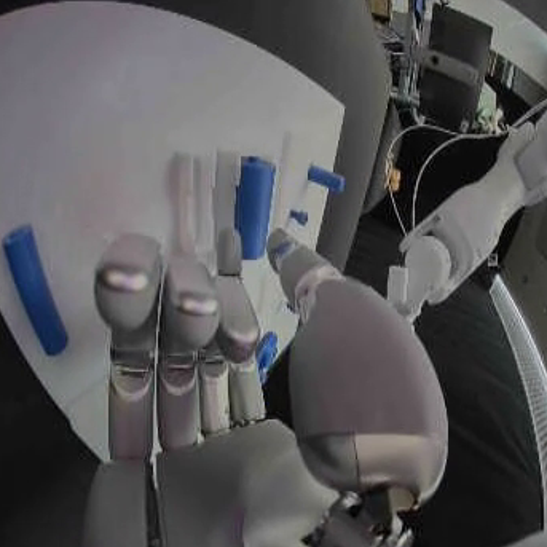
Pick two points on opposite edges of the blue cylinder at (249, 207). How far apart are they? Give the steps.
Real size ≈ 2.4 cm
Endpoints: (236, 206), (269, 210)
Size in the image = √((269 − 236)² + (210 − 206)²) = 33 px
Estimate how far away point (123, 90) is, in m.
0.070
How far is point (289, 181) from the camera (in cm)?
21.1
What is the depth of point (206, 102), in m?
0.108
